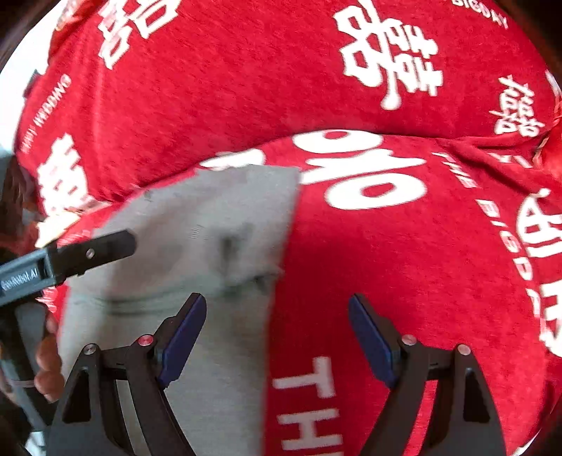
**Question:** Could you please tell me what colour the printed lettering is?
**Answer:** White

**Question:** Please tell me the depth of the spot at pixel 240,225 as seen from the camera.
**Answer:** 21.0 cm

**Question:** Say the depth of the spot near 404,263.
**Answer:** 16.0 cm

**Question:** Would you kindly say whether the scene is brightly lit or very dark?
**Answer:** Brightly lit

**Question:** Which lies at the greater depth: the spot at pixel 184,172 or the spot at pixel 161,107?
**Answer:** the spot at pixel 184,172

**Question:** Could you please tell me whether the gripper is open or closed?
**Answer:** The gripper is open, with its two black fingers apart.

**Question:** What is the depth value of the spot near 211,225?
**Answer:** 23.2 cm

